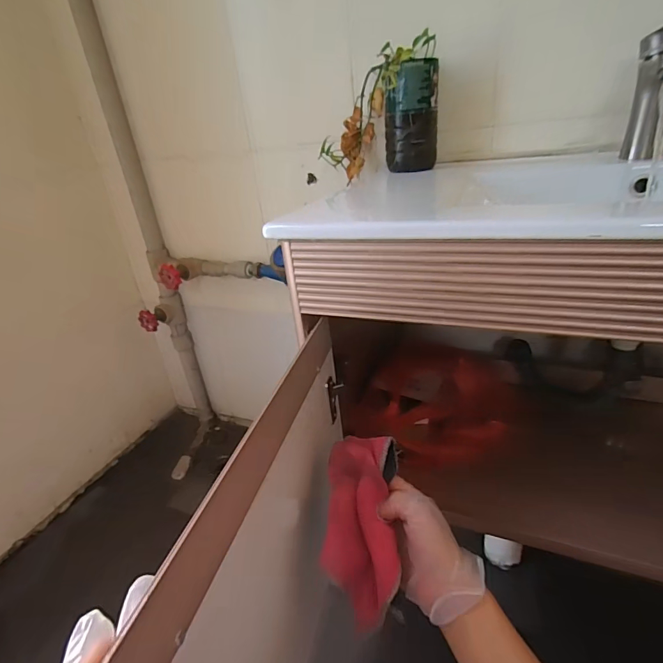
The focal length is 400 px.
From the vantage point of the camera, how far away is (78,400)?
1168 millimetres

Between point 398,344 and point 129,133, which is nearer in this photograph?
point 398,344

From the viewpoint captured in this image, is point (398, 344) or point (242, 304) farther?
point (242, 304)

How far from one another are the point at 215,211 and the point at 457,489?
91.4 centimetres

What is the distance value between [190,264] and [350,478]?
79.6cm

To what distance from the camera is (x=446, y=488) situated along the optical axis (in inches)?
24.74

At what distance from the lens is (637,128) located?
1.835 feet

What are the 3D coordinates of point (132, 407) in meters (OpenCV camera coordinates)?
(-0.642, 0.246, 1.292)

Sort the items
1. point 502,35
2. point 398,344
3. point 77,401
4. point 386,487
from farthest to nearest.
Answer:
point 77,401, point 398,344, point 502,35, point 386,487

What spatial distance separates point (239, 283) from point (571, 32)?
2.969 feet

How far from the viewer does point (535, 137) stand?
2.173 feet

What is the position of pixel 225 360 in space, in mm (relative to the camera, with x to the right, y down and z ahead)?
(-334, 92, 1265)

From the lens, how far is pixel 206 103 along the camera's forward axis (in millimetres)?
1012

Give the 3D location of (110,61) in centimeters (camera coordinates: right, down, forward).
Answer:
(-48.7, -59.5, 88.2)

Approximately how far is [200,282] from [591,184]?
3.063ft

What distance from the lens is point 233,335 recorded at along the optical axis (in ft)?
4.037

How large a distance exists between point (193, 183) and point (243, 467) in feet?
3.216

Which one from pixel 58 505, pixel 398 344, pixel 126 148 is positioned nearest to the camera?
pixel 398 344

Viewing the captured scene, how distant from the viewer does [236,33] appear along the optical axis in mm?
1052

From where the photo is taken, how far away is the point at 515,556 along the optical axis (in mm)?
844

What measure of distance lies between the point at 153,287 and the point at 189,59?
62.2 cm

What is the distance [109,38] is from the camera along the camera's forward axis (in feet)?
2.828

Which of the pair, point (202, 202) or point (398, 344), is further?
point (202, 202)
